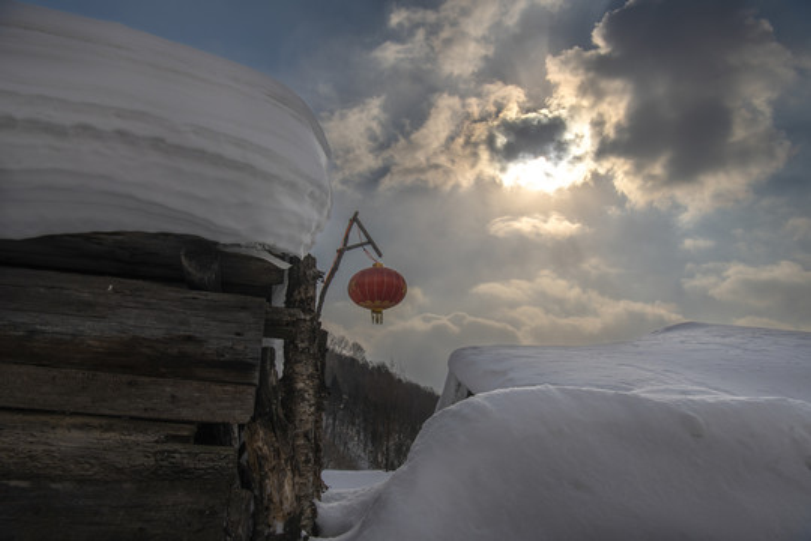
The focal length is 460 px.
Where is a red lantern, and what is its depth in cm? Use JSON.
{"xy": [377, 290], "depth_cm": 398.6}
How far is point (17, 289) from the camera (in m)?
1.203
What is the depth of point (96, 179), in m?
1.157
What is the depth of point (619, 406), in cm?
127.8
